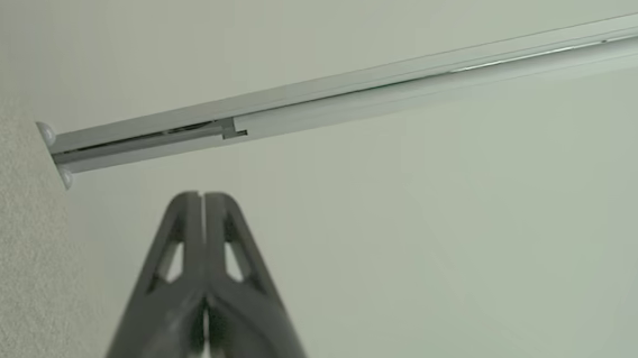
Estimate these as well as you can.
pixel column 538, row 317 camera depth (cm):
104.9
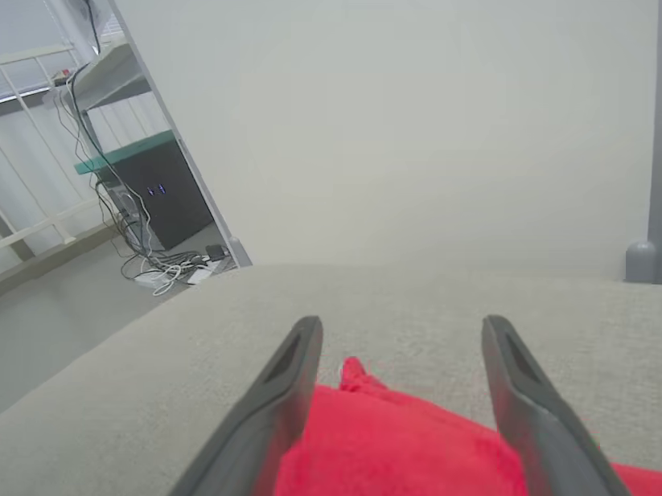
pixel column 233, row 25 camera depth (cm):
78.6
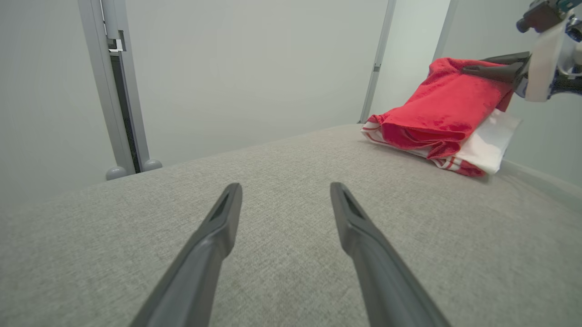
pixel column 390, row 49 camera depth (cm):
105.2
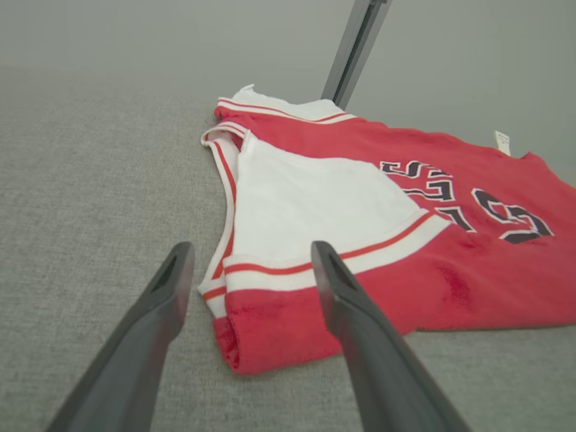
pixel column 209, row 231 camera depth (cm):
16.2
